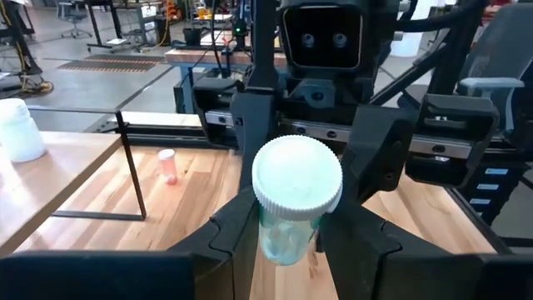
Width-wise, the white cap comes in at 3 centimeters.
